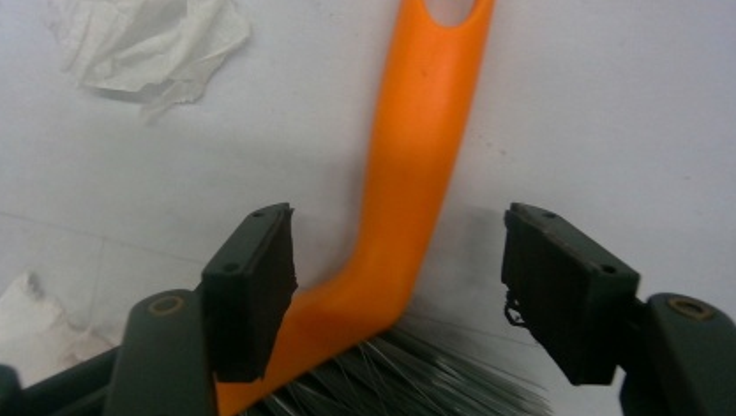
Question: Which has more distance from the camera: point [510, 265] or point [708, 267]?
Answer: point [708, 267]

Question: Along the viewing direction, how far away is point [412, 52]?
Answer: 9.6 cm

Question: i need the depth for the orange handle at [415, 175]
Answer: 9.9 cm

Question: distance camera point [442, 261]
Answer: 11.8 cm

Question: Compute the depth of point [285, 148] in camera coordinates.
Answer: 11.4 cm

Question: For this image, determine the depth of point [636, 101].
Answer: 11.2 cm

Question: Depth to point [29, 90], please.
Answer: 11.3 cm

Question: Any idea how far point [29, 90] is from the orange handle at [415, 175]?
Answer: 11.7 cm

